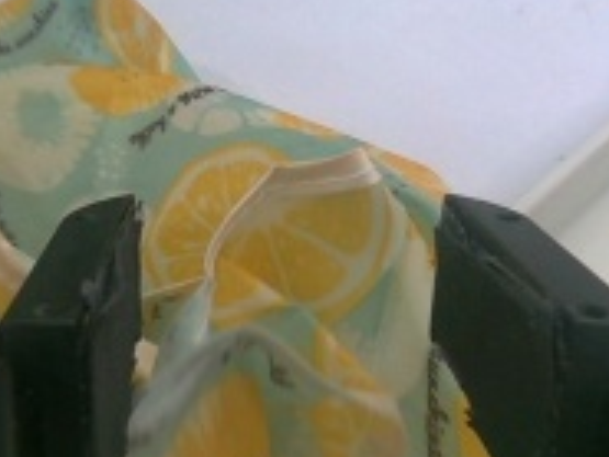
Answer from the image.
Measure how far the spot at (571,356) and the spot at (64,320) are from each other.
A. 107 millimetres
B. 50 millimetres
B.
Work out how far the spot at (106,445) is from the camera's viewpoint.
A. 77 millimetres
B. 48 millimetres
A.
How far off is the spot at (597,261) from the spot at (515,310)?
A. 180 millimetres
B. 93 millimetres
A.
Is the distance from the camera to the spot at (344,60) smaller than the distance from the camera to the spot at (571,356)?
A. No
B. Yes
A.
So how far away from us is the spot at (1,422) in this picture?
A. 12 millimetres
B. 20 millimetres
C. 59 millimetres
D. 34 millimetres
C.
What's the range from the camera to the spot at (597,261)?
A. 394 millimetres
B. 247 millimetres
B.
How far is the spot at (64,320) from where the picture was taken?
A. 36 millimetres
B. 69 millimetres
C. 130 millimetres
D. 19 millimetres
B.
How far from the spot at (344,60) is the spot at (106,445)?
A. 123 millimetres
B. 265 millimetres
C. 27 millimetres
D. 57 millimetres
B.
